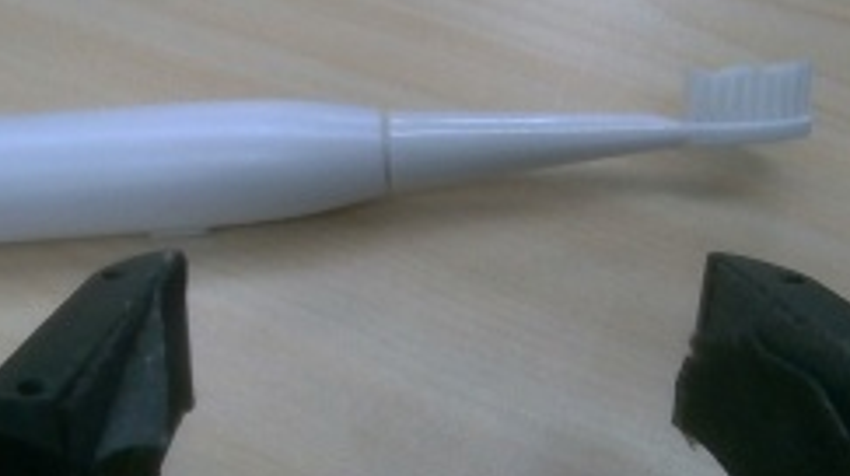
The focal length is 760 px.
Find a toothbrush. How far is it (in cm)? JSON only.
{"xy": [197, 166], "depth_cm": 14.5}
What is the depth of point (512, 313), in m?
0.14
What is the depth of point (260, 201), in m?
0.15
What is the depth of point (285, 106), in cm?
15.1
